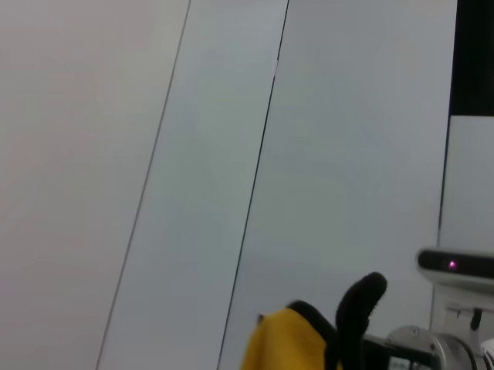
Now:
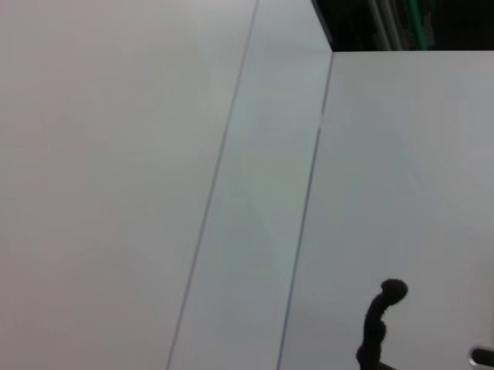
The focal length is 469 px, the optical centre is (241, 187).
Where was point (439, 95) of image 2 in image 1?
[392, 43]
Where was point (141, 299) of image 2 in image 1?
[83, 244]
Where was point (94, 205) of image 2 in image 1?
[24, 141]
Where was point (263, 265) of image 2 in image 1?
[215, 214]
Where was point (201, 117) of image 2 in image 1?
[144, 54]
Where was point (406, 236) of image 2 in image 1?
[357, 183]
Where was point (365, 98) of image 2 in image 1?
[320, 45]
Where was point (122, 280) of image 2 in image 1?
[61, 223]
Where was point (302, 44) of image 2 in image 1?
out of view
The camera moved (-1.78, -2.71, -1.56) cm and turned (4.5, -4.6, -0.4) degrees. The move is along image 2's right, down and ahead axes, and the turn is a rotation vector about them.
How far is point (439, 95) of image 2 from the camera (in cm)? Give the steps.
Match in image 1: (392, 43)
Lens distortion: small
Without the rotation = (392, 43) rotated by (-4.5, 4.6, 0.4) degrees = (432, 80)
Parallax in y = 80 - 95 = -15 px
Pixels from centre = 80 - 187 = -107 px
Depth = (focal length * move down - pixels from centre * move ahead) / parallax = (469 * (-2.71) - (-107) * (-1.56)) / (-15) = (-1270.99 - 166.92) / (-15) = -1437.91 / (-15) = 95.9 cm
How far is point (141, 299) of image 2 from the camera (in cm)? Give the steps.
Match in image 1: (83, 244)
Lens distortion: small
Without the rotation = (83, 244) rotated by (-4.5, 4.6, 0.4) degrees = (122, 279)
Parallax in y = 279 - 299 = -20 px
Pixels from centre = 279 - 187 = 92 px
Depth = (focal length * move down - pixels from centre * move ahead) / parallax = (469 * (-2.71) - 92 * (-1.56)) / (-20) = (-1270.99 - (-143.52)) / (-20) = -1127.47 / (-20) = 56.4 cm
